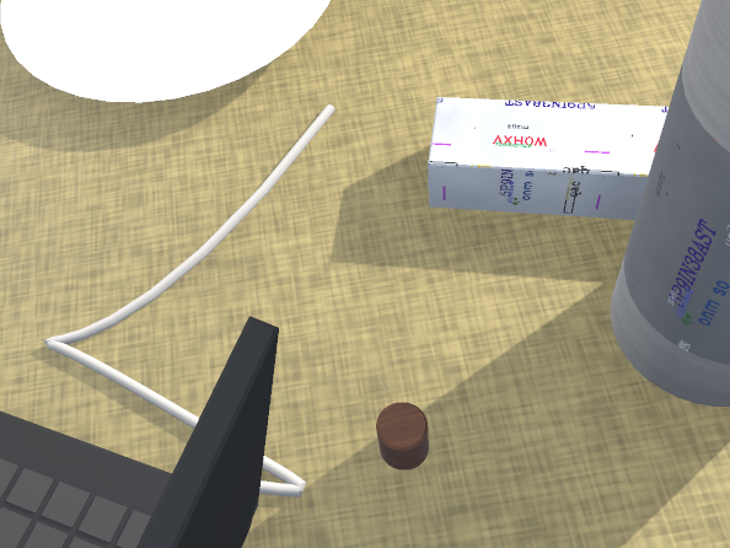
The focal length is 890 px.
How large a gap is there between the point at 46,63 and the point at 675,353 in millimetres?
391

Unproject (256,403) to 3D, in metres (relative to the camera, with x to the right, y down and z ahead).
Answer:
(-0.028, 0.034, 0.231)

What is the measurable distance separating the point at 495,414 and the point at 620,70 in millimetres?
225

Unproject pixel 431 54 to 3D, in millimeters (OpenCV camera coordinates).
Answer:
(40, -131, 529)

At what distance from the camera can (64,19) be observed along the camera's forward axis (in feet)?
1.845

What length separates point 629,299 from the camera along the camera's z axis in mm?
388

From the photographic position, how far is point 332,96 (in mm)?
517

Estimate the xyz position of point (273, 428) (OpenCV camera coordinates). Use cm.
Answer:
(-4.2, 7.1, 40.8)

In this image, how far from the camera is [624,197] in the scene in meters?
0.439

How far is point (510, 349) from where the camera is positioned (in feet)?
1.380

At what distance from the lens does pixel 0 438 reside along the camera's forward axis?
403 millimetres

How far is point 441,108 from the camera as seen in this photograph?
0.457m

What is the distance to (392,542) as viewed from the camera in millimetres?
377

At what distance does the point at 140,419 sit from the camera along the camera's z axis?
1.363 feet
